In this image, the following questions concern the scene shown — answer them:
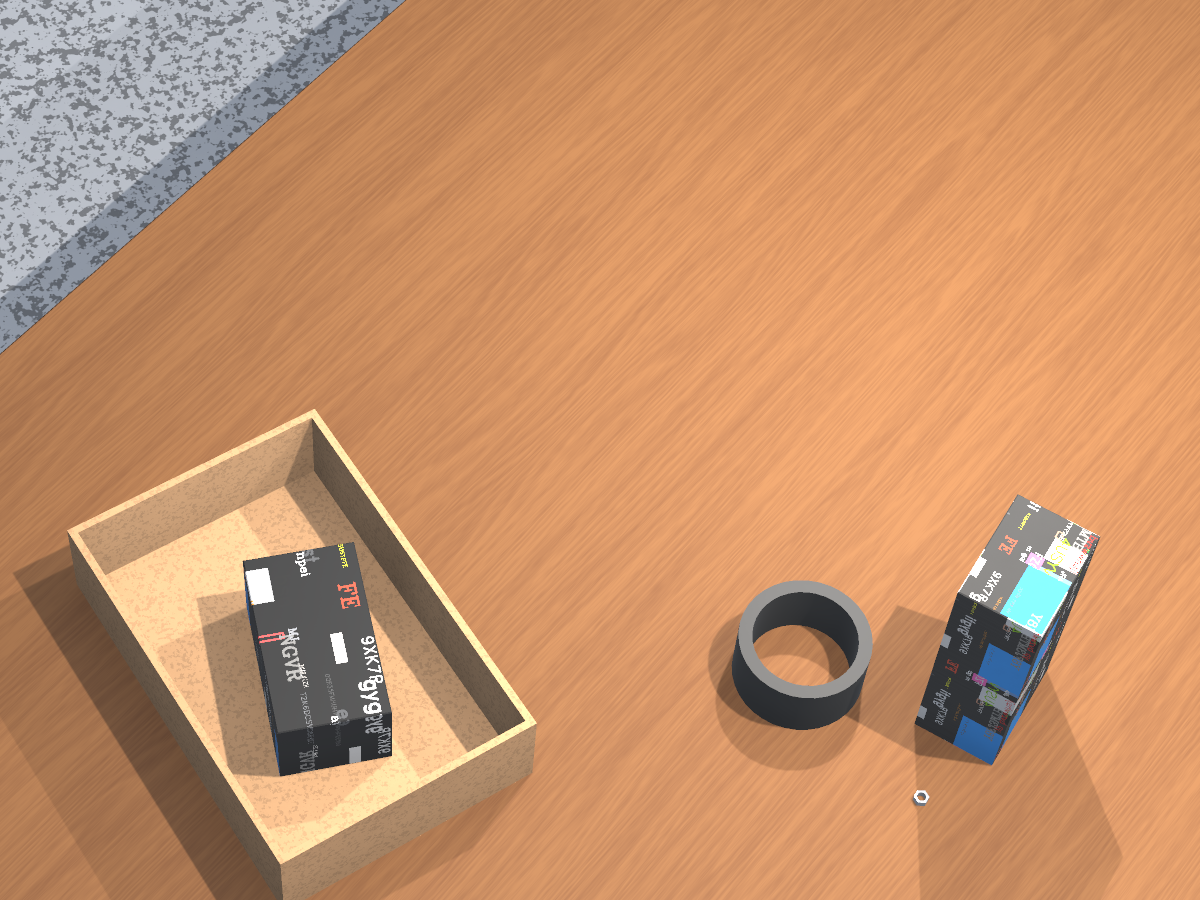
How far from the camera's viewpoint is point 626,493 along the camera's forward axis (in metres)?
2.149

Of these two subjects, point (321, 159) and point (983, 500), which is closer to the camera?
point (983, 500)

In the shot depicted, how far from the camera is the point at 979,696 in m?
1.982

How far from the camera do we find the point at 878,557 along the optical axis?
6.995 feet

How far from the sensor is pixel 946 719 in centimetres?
202.9

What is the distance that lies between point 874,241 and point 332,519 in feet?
1.645

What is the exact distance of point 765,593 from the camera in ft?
6.738

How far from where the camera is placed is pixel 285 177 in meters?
2.292

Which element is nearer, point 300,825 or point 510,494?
point 300,825

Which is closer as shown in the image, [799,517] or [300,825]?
[300,825]

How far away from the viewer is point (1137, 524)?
2.162 m

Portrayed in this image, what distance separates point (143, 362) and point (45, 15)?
1.444 m

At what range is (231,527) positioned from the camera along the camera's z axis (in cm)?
210.9

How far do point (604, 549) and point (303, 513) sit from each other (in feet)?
0.734

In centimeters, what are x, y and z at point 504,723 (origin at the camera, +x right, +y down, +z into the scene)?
(-6.7, 19.1, 200.3)

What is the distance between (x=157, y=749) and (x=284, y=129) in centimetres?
56.3

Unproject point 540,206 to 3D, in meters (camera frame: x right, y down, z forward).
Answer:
(-0.047, -0.194, 2.291)
